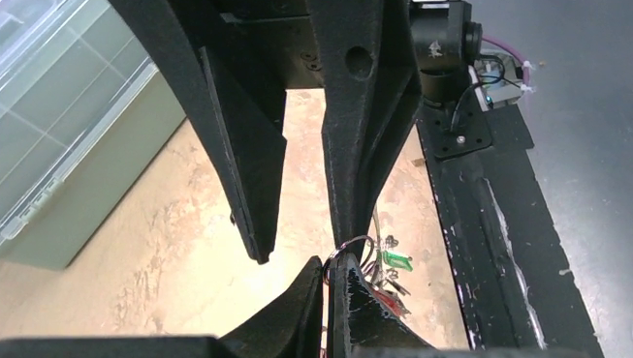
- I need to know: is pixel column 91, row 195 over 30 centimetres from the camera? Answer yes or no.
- yes
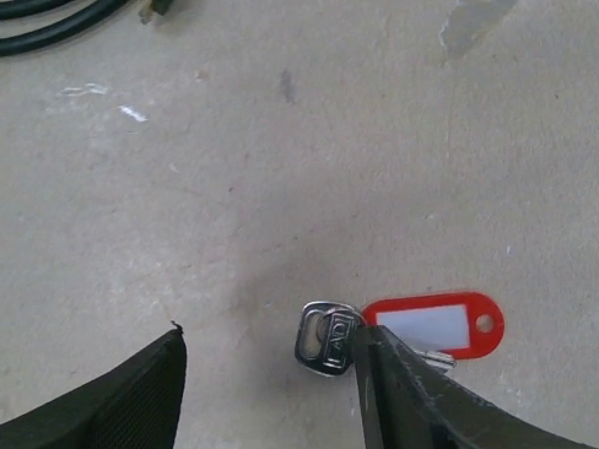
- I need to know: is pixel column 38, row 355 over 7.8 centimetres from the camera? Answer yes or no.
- yes
